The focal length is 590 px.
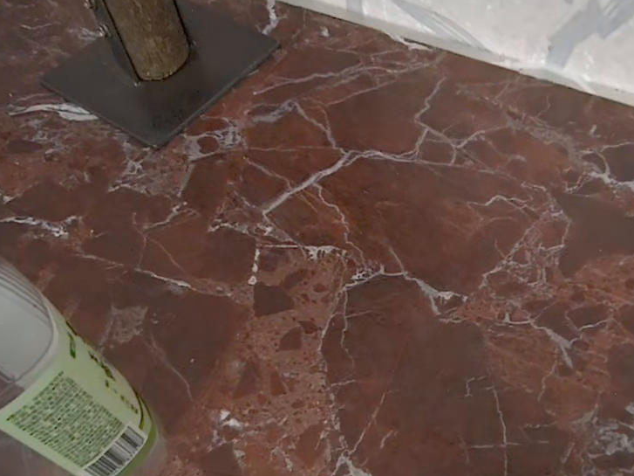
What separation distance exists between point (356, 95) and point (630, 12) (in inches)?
8.91

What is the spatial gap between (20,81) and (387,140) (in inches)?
12.62

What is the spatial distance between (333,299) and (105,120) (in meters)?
0.251

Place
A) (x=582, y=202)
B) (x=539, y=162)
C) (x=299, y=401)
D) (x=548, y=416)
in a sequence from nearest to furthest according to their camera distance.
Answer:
1. (x=548, y=416)
2. (x=299, y=401)
3. (x=582, y=202)
4. (x=539, y=162)

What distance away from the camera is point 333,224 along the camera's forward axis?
1.394 feet

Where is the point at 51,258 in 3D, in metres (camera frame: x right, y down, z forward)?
(-0.172, 0.017, 0.454)

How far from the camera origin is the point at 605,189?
39.6cm

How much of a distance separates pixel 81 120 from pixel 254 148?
0.482 feet

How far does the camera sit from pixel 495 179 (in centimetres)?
42.2

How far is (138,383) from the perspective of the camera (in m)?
0.380

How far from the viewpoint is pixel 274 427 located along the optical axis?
1.127 feet

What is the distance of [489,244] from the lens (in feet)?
1.275

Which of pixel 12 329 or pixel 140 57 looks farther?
pixel 140 57

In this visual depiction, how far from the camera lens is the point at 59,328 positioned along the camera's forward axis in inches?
10.42

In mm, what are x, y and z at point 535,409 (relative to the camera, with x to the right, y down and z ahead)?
(126, 92, 314)

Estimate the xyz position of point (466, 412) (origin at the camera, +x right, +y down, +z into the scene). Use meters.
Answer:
(0.086, 0.094, 0.322)

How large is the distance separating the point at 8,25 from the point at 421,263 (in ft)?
1.506

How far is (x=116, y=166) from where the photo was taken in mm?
499

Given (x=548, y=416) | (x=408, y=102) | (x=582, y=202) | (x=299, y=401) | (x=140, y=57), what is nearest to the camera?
(x=548, y=416)

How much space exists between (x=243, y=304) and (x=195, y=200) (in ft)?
0.322

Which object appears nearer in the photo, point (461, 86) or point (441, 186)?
point (441, 186)

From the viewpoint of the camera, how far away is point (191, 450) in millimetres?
346
